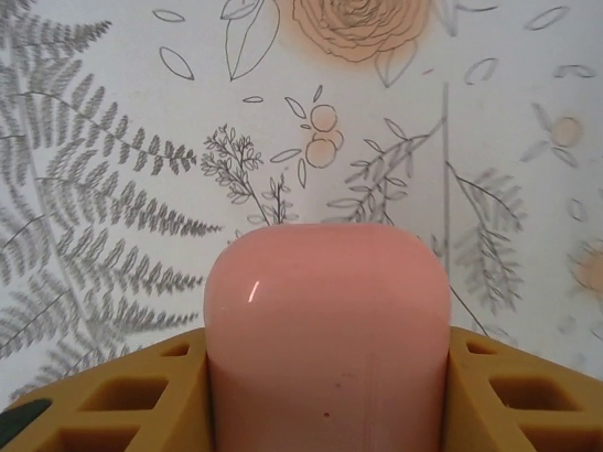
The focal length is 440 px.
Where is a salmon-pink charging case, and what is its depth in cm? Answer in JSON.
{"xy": [327, 315], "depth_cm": 7.0}
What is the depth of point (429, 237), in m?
0.140
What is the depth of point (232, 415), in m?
0.076
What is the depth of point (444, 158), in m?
0.136
